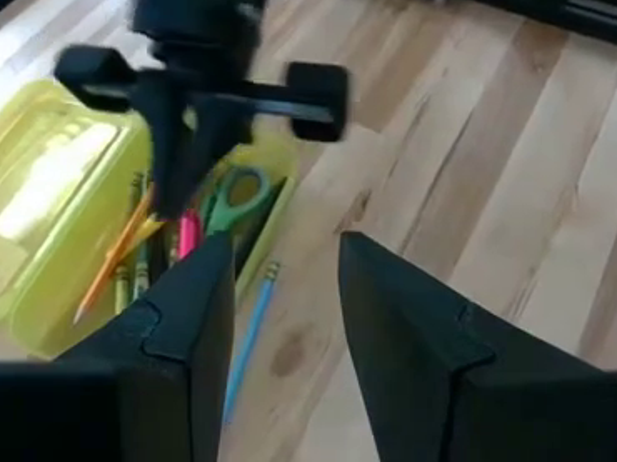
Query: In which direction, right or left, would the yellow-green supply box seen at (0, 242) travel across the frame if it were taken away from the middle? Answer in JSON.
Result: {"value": "left"}
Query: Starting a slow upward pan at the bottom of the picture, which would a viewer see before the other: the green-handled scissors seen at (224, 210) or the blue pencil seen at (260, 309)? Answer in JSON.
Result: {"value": "the blue pencil"}
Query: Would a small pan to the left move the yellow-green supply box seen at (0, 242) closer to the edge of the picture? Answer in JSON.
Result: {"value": "no"}
